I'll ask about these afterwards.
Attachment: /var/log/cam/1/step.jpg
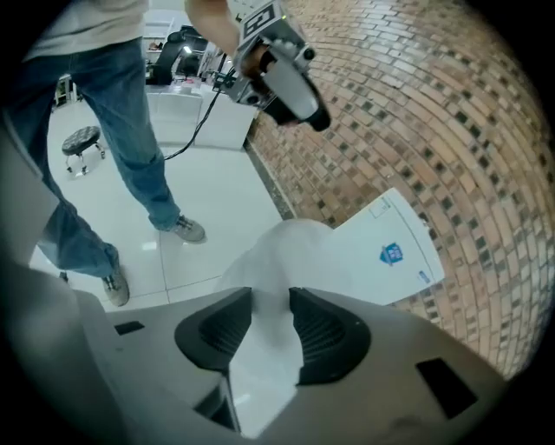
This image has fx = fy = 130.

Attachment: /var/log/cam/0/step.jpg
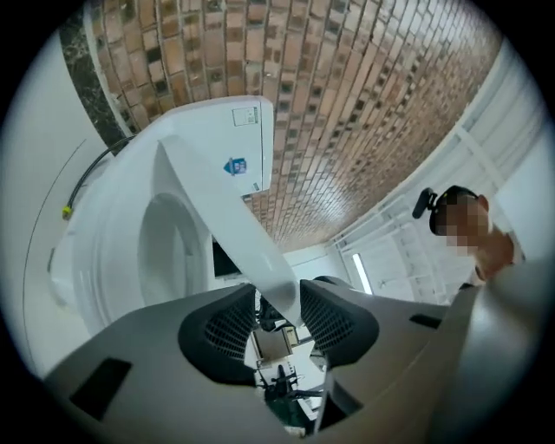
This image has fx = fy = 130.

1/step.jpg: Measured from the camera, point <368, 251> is 385 millimetres away.
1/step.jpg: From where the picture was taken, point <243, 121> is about 1072 millimetres away.
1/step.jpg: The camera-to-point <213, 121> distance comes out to 937 millimetres.
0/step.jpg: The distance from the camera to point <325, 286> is 80 millimetres.
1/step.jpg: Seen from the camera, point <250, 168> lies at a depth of 1218 millimetres.
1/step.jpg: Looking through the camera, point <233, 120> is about 1010 millimetres away.
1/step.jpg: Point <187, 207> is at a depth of 684 millimetres.
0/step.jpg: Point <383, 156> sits 811 millimetres from the camera.
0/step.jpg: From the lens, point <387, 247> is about 2118 millimetres away.
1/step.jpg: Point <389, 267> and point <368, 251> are 91 millimetres apart.
